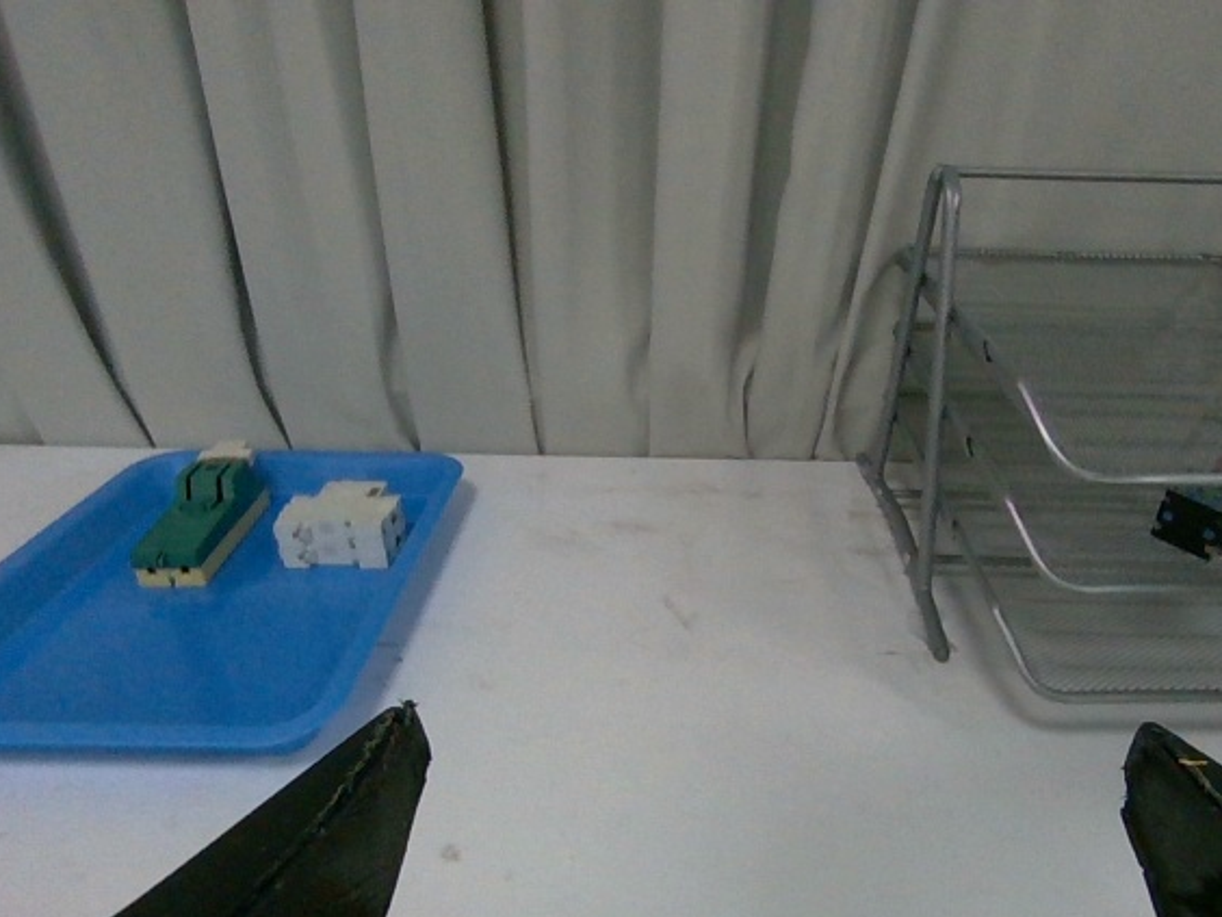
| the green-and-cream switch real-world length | 11.8 centimeters |
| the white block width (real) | 8.4 centimeters |
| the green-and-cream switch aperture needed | 5.6 centimeters |
